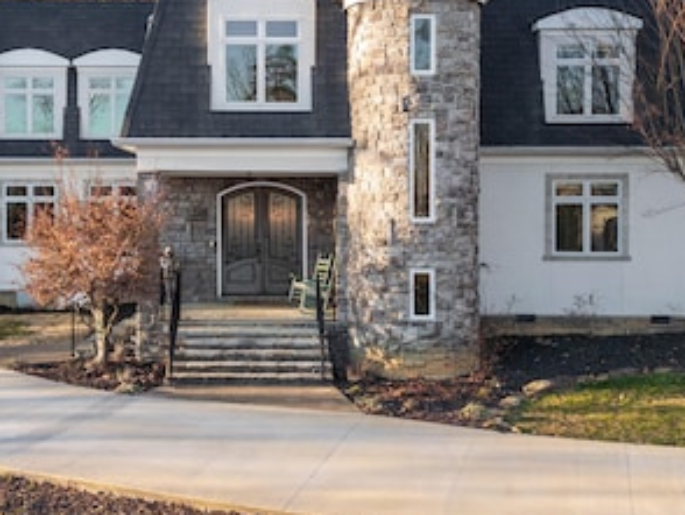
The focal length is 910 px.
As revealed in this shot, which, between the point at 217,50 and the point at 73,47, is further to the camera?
the point at 73,47

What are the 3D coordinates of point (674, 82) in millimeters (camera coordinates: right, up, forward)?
(4799, 2570, 13543)

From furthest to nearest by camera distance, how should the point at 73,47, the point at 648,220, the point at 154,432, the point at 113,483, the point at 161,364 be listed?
the point at 73,47 > the point at 648,220 > the point at 161,364 > the point at 154,432 > the point at 113,483

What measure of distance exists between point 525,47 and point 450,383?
656 centimetres

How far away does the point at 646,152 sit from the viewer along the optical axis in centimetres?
1471

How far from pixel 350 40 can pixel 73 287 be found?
5253 millimetres

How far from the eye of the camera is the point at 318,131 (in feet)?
43.3

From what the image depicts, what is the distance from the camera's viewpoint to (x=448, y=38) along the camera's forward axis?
12264mm

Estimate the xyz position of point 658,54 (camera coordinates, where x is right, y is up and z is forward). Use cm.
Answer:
(524, 341, 1546)

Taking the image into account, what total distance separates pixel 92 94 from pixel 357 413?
1099 centimetres

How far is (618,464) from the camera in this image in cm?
829

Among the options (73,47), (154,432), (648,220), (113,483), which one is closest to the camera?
(113,483)

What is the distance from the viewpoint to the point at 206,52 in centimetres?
1364

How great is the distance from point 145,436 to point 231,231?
6.93 meters

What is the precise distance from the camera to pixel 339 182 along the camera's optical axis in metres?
13.7

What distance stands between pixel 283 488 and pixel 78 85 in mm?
13272

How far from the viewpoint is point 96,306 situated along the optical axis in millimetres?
11888

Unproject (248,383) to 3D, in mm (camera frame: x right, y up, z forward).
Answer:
(-1222, -1588, 11672)

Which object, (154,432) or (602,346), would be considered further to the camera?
(602,346)

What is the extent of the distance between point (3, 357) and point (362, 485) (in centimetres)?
743

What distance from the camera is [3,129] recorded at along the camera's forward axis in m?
18.1

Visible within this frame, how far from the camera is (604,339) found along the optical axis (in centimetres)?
1482
